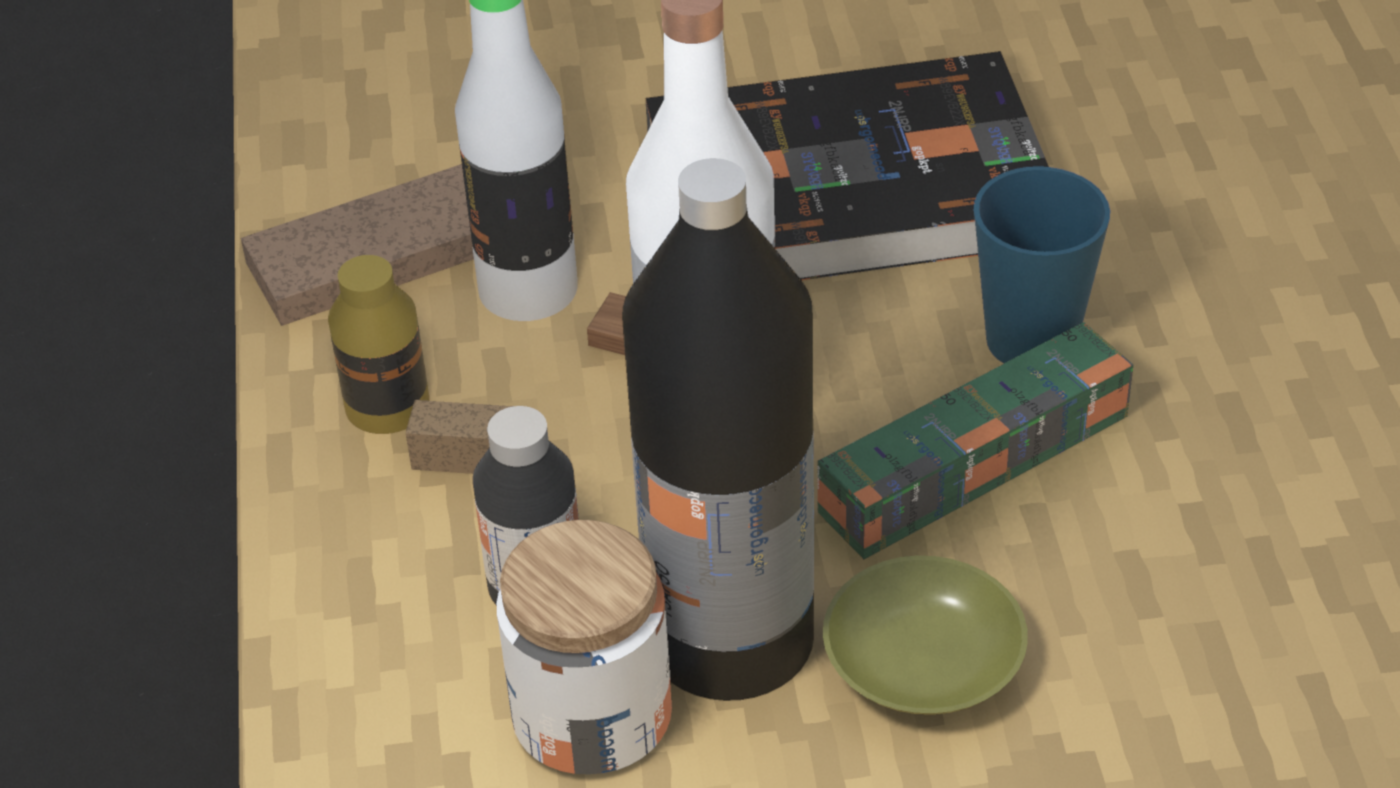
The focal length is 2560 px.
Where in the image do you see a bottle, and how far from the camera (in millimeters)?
(724, 441), 1176 millimeters

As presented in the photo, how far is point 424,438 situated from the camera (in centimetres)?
141.4

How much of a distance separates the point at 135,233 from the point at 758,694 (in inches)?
57.16

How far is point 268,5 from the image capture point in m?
1.752

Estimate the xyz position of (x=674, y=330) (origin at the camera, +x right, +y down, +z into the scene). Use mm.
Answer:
(-11, -28, 1146)

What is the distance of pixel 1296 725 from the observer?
128.8 centimetres

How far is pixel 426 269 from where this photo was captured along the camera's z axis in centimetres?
154.5

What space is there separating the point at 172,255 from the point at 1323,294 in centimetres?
138.9

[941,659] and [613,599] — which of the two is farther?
[941,659]

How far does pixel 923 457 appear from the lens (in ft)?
4.492

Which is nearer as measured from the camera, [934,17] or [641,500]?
[641,500]

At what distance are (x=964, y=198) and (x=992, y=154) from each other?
4.5 cm

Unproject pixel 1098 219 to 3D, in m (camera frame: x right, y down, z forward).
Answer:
(0.223, -0.098, 1.433)

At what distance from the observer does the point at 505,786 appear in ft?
4.191

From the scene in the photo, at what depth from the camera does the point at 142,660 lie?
219.5 cm

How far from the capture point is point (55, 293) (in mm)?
2533

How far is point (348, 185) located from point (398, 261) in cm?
10.5

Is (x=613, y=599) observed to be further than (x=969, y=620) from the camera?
No
